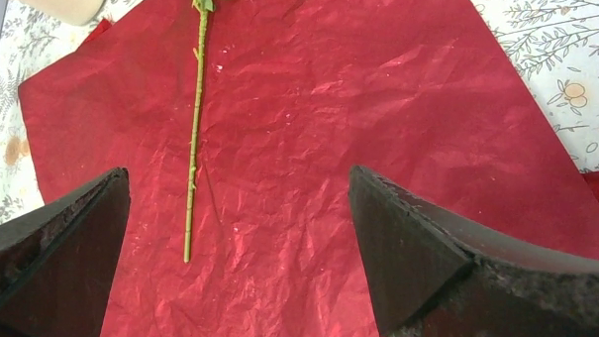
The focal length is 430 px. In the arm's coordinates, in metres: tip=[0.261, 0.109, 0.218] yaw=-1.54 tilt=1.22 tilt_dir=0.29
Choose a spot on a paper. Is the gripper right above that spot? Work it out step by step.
Paper: pixel (363, 75)
Going straight down, the gripper lands at: (405, 207)
Gap right in the picture ~ -0.024 m
Gap up in the picture ~ 0.108 m
Picture right, in the arm's axes = (cos(yaw), sin(yaw)) = (cos(-1.54), sin(-1.54)) = (0.031, -1.000)
Picture up, in the arm's axes = (-sin(yaw), cos(yaw)) = (1.000, 0.031)
Move = gap right * picture right + gap up * picture up = -0.024 * (0.031, -1.000) + 0.108 * (1.000, 0.031) = (0.107, 0.027) m
Target = tip + move = (0.261, 0.109) + (0.107, 0.027) = (0.368, 0.136) m
Length of the move = sqrt(0.107**2 + 0.027**2) = 0.110 m
Lined up (within 0.02 m)? 0.110 >= 0.02, so no
